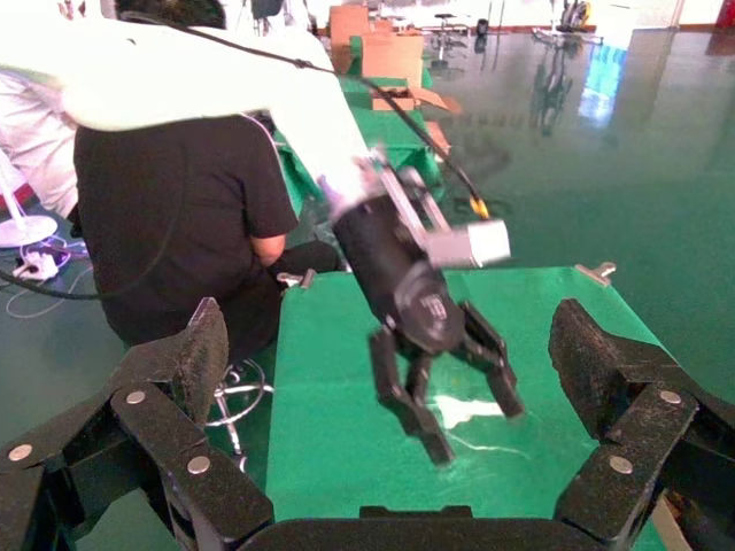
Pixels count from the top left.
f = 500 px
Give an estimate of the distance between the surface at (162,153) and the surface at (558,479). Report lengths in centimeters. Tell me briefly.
approx 75.1 centimeters
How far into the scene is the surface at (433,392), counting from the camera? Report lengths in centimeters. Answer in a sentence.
I'd say 67.1 centimeters.
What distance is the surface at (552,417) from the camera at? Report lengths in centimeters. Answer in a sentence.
The camera is 63.8 centimeters from the surface at (552,417).
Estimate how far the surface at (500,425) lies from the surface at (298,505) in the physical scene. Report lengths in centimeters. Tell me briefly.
Approximately 26.4 centimeters.
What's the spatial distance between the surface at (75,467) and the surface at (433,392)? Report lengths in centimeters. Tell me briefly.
Roughly 61.4 centimeters.
